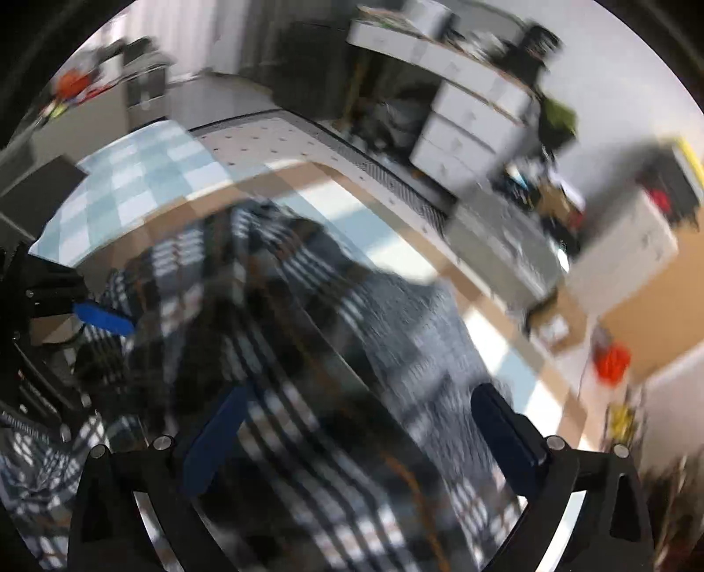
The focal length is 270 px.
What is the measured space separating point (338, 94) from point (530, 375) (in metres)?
1.608

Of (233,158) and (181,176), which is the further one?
(233,158)

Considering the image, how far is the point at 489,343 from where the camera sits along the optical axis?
0.285m

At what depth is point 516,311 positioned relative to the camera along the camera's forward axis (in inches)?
35.53

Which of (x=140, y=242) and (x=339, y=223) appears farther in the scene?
(x=339, y=223)

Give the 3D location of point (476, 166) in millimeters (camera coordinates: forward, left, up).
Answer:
(928, -470, 552)

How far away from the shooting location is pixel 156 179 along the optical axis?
1.201ft

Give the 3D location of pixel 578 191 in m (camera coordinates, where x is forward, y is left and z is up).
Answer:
(0.953, -1.102, 0.568)

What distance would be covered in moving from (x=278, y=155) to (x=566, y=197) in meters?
1.216

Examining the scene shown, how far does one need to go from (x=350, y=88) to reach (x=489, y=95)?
2.604 ft

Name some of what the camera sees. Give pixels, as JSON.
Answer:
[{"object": "garment", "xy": [307, 308]}]

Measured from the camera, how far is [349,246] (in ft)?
0.992

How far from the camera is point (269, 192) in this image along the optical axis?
1.039ft

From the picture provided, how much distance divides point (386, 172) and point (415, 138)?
0.230 m

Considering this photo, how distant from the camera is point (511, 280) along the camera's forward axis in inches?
33.55

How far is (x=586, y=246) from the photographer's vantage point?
2.560 ft

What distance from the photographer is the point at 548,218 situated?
2.392 feet
